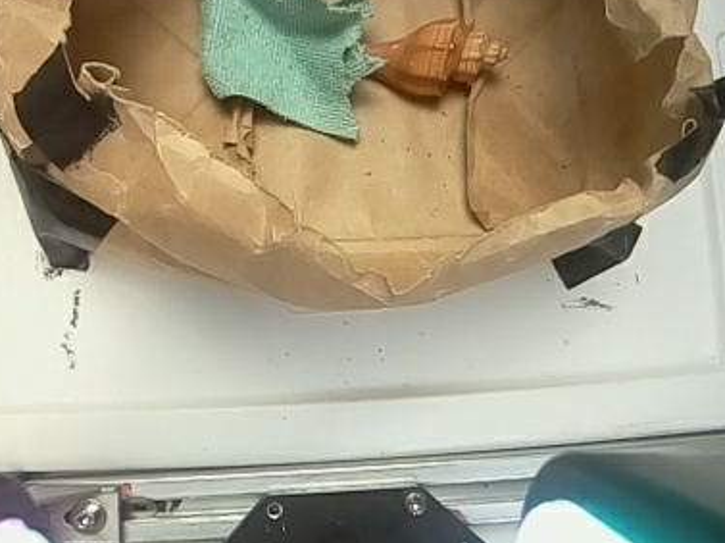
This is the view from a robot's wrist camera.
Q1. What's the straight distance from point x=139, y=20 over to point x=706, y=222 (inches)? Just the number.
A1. 11.1

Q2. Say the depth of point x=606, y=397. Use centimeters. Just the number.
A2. 29.8

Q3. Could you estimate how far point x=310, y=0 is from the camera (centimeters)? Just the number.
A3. 26.8

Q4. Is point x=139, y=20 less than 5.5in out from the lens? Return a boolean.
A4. false

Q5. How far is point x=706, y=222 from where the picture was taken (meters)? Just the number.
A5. 0.315

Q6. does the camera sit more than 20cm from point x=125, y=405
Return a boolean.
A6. true

